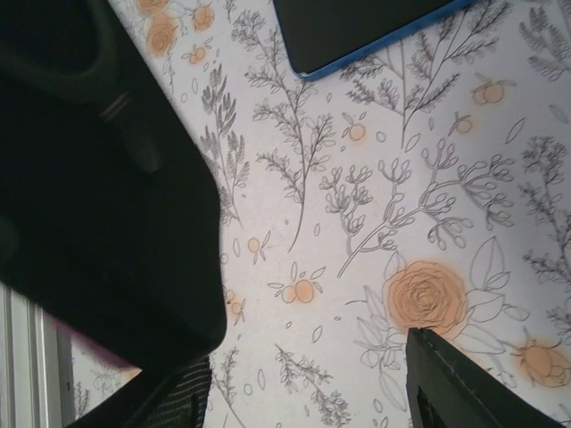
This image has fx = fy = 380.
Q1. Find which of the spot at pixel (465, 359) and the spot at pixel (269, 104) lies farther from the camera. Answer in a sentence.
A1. Of the spot at pixel (465, 359) and the spot at pixel (269, 104), the more distant from the viewpoint is the spot at pixel (269, 104).

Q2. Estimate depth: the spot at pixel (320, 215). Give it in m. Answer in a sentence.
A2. In this image, the depth of the spot at pixel (320, 215) is roughly 0.216 m.

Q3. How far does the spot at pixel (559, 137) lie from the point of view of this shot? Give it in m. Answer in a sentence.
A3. The spot at pixel (559, 137) appears at a camera distance of 0.167 m.

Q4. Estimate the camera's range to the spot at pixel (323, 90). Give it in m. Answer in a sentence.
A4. The range from the camera to the spot at pixel (323, 90) is 0.222 m.

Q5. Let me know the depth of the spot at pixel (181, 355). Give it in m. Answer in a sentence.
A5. Along the camera's viewing axis, the spot at pixel (181, 355) is 0.080 m out.

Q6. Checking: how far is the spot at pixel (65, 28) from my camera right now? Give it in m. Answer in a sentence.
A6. The distance from the camera to the spot at pixel (65, 28) is 0.077 m.

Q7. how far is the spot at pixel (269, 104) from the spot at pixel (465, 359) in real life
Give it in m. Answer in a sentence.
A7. The segment joining the spot at pixel (465, 359) and the spot at pixel (269, 104) has a length of 0.196 m.

